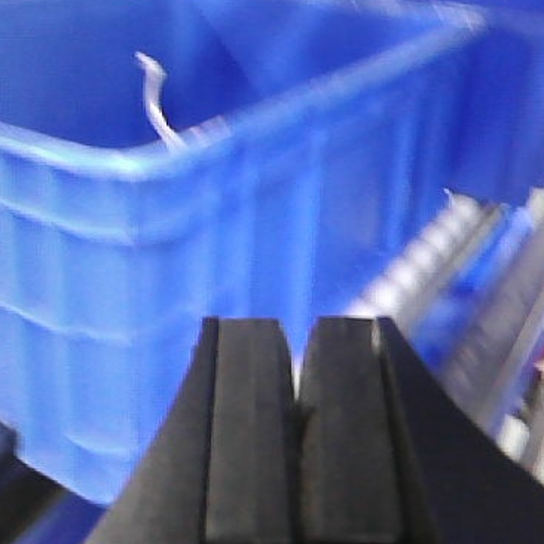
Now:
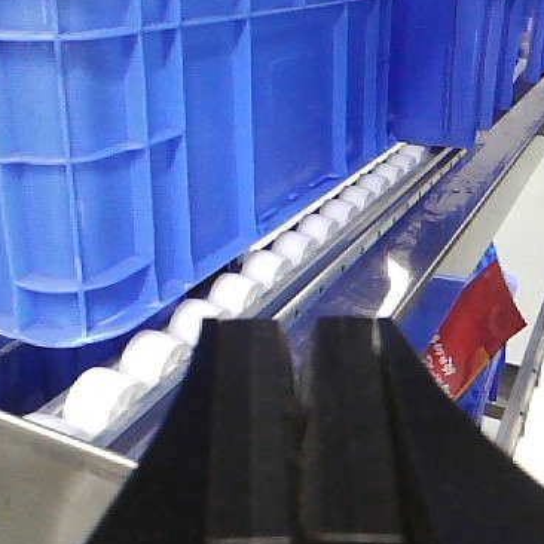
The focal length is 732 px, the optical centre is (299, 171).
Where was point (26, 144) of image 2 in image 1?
[91, 319]
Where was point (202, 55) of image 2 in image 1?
[270, 196]
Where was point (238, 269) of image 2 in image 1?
hidden
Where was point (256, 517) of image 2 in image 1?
on the gripper
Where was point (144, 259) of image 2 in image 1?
hidden
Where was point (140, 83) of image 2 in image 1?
[208, 253]
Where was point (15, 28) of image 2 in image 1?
[88, 218]
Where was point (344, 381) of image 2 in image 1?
on the gripper
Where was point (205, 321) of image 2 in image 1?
on the gripper
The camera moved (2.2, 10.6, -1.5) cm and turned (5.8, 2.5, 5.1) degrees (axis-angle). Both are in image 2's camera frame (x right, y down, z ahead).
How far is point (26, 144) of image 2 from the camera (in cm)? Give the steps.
In image 1: (91, 319)
Lens distortion: small
Corrected for the turn = (91, 319) rotated by (-5.8, -2.5, -5.1) degrees = (68, 421)
Parallax in y = 421 - 144 = 277 px
Pixels from centre = 421 - 171 = 250 px
Depth = (focal length * move down - pixels from centre * move ahead) / parallax = (732 * 10.6 - 250 * (-1.5)) / 277 = (7759.2 - (-375)) / 277 = 8134.2 / 277 = 29.4 cm
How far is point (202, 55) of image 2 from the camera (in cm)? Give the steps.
In image 1: (270, 196)
Lens distortion: small
Corrected for the turn = (270, 196) rotated by (-5.8, -2.5, -5.1) degrees = (243, 275)
Parallax in y = 275 - 55 = 220 px
Pixels from centre = 275 - 171 = 104 px
Depth = (focal length * move down - pixels from centre * move ahead) / parallax = (732 * 10.6 - 104 * (-1.5)) / 220 = (7759.2 - (-156)) / 220 = 7915.2 / 220 = 36.0 cm
